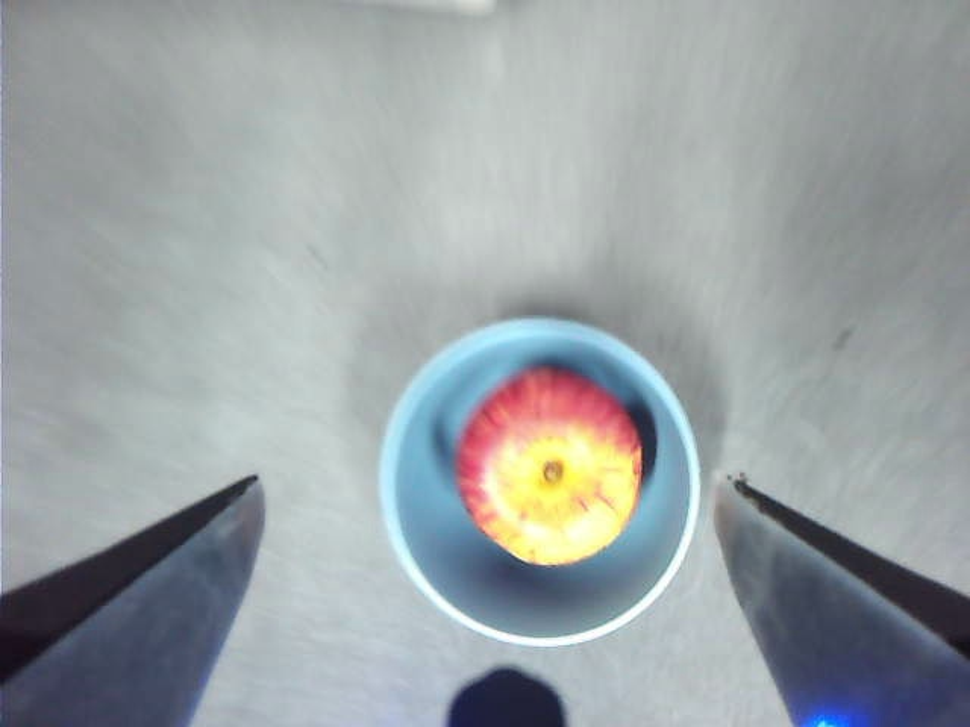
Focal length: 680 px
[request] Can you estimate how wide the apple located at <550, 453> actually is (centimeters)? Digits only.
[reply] 7.6
